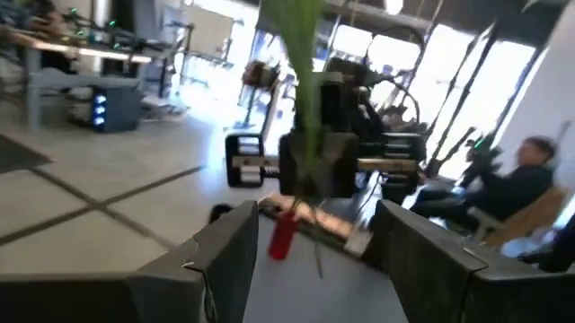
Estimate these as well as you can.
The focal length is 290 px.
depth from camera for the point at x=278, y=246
71 centimeters
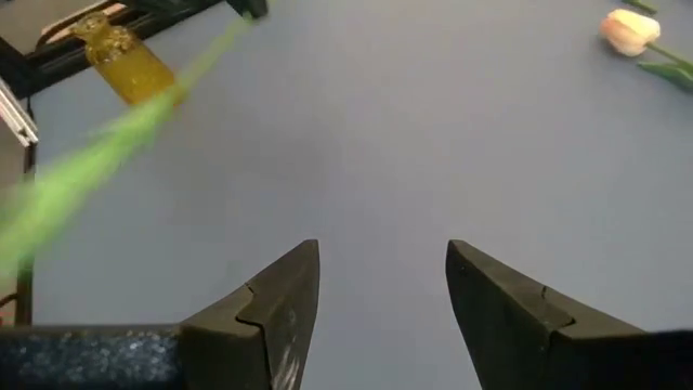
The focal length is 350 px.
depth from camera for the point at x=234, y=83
44 centimeters
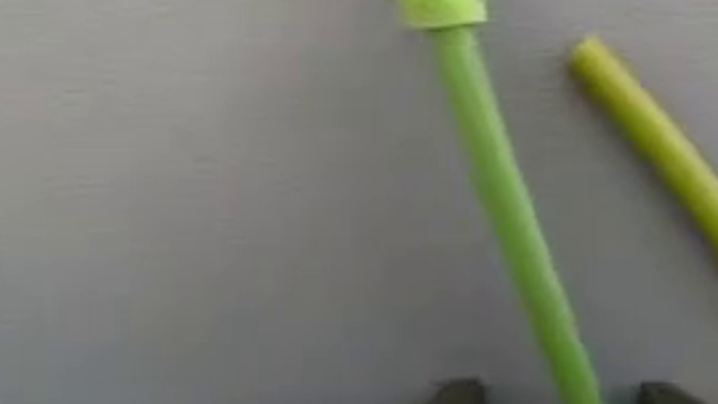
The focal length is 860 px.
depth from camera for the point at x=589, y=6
10 centimeters
